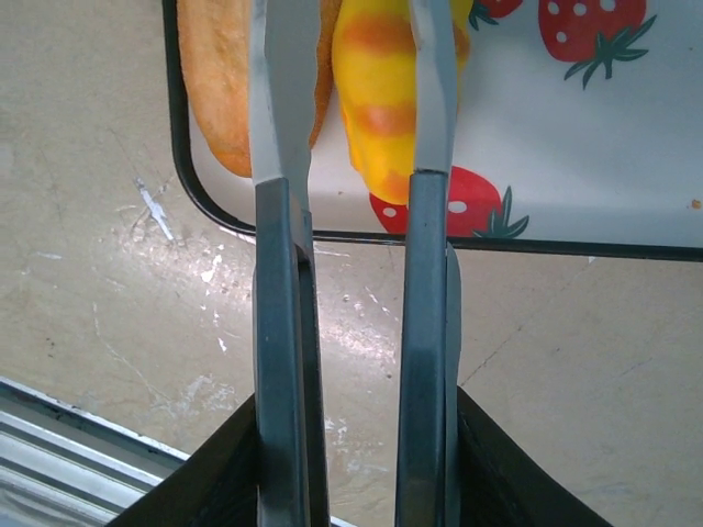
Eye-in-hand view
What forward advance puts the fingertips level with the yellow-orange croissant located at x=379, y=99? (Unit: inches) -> 4.3 in
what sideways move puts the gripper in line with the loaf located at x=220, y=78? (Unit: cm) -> left by 5.7 cm
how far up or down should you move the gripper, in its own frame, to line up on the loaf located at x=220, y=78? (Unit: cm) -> up by 5.8 cm
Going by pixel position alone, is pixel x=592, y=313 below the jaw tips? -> no
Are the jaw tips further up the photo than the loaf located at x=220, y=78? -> no
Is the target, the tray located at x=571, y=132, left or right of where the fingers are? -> right
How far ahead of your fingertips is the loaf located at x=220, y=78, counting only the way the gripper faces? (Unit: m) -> 0.120 m
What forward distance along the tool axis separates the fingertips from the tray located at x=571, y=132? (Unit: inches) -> 5.8 in
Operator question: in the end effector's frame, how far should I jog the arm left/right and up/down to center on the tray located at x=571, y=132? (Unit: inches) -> right by 4.1 in, up by 1.2 in
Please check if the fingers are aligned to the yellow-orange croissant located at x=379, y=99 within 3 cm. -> no
